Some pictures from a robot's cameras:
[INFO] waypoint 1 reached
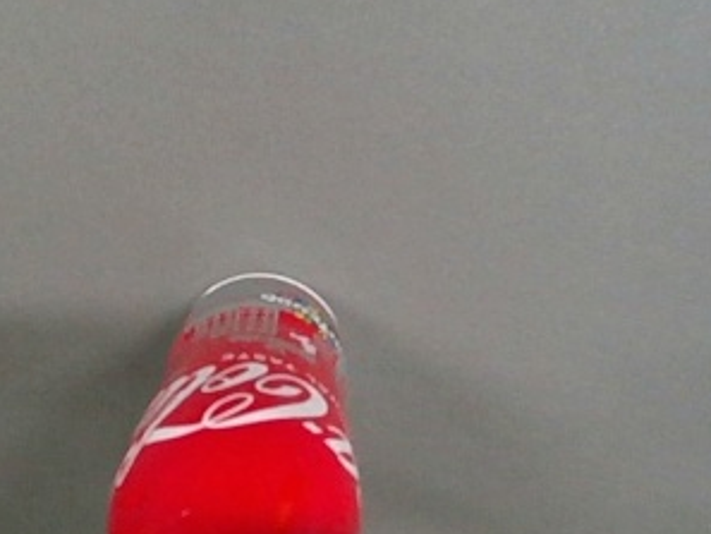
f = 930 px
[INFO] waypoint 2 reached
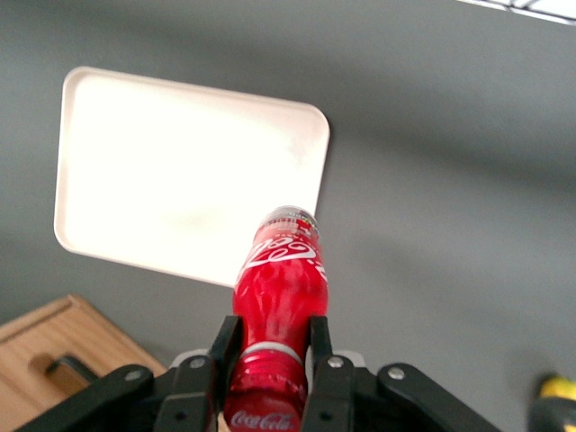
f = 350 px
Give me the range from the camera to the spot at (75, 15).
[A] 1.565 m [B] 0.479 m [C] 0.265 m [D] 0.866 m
B
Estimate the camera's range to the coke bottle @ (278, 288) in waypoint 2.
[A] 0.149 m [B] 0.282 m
A
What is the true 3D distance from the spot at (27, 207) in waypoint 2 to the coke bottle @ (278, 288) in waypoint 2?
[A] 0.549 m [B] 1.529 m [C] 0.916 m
A
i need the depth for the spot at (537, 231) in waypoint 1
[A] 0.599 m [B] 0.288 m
B
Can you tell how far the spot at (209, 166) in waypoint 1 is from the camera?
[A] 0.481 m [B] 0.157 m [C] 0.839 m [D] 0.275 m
D
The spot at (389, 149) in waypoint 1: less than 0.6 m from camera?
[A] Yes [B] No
A
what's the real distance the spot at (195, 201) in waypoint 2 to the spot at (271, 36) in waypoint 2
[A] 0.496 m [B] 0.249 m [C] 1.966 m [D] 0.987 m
B
